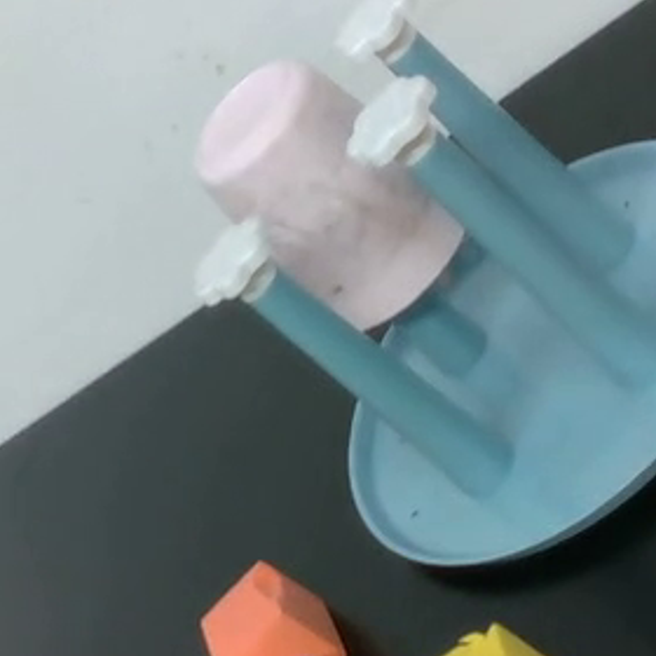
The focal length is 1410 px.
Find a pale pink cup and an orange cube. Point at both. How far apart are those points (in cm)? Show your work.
Pale pink cup: at (354, 230), depth: about 48.2 cm
Orange cube: at (270, 624), depth: about 51.0 cm
Gap across the image: about 14.2 cm
Depth gap = 51.0 - 48.2 = 2.8 cm
Total distance = sqrt(gap across the image^2 + depth gap^2) = sqrt(14.2^2 + 2.8^2) = 14.5 cm
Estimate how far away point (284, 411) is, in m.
0.668
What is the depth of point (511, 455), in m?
0.509
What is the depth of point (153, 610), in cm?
65.0
